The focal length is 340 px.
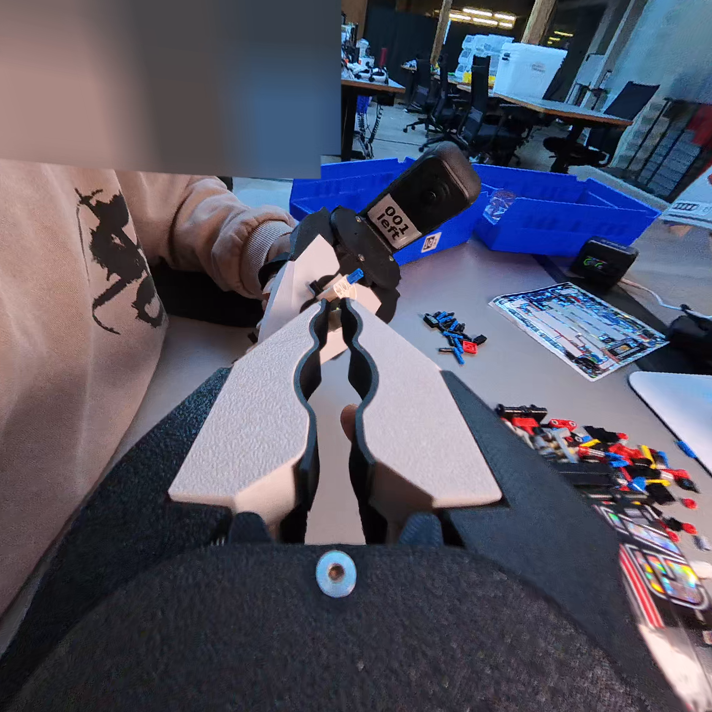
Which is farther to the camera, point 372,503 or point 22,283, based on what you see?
point 22,283

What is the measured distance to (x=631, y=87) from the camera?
3080 mm

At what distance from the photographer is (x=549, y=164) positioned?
412.1cm

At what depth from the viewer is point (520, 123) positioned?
3.230 meters

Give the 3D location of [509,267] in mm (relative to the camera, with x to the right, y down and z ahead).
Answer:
(265, -157, 603)

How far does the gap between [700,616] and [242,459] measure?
24.5 cm

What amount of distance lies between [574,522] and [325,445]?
9.65 inches

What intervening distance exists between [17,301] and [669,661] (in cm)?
37.8

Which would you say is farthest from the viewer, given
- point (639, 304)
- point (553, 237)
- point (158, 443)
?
point (553, 237)

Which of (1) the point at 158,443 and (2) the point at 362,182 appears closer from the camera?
(1) the point at 158,443

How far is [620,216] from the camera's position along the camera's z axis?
0.609 m

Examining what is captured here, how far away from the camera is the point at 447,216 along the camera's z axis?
0.231 metres

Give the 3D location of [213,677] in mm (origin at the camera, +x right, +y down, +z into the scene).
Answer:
(-17, 38, 42)

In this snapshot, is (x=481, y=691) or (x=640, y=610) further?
(x=640, y=610)

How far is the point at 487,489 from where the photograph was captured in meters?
0.068

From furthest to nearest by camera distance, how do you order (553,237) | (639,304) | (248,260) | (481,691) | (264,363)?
(553,237), (639,304), (248,260), (264,363), (481,691)

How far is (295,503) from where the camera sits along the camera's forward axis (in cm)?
7.8

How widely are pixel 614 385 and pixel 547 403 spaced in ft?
0.336

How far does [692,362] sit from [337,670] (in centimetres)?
60.9

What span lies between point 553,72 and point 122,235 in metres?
4.622

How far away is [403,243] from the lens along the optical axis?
26.8 cm

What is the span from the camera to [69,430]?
21.8 centimetres

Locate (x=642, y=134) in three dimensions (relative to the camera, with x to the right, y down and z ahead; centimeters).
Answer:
(371.9, -291.4, 448.3)
